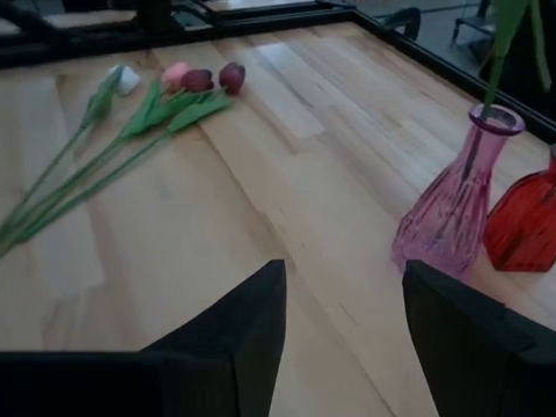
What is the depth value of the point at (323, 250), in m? 0.328
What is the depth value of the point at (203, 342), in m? 0.061
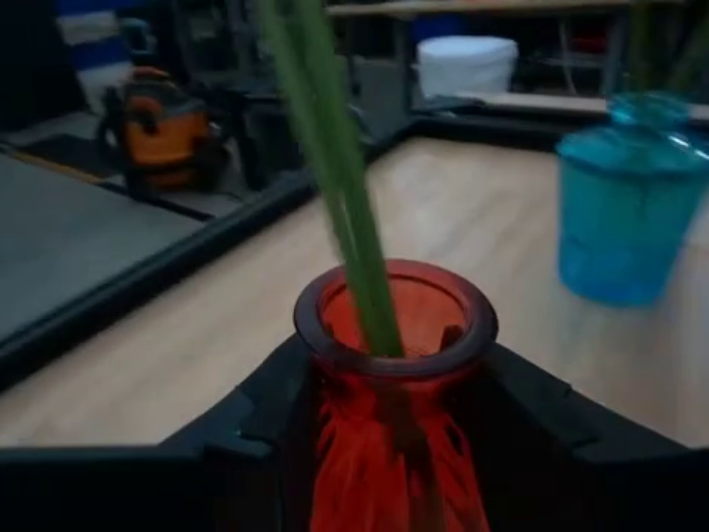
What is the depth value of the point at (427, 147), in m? 0.477
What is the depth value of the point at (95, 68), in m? 4.066
